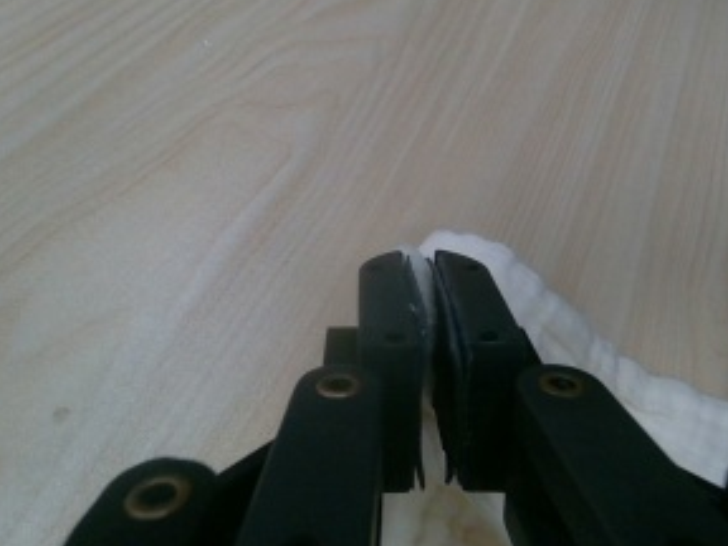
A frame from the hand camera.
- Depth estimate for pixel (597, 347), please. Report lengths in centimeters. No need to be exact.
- 17 centimeters
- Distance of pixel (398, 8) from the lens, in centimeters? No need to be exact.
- 23 centimeters
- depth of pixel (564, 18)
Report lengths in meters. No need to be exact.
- 0.26 meters
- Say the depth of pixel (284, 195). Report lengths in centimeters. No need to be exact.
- 17 centimeters
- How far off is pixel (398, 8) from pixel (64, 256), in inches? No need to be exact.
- 6 inches
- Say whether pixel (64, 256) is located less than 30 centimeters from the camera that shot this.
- Yes
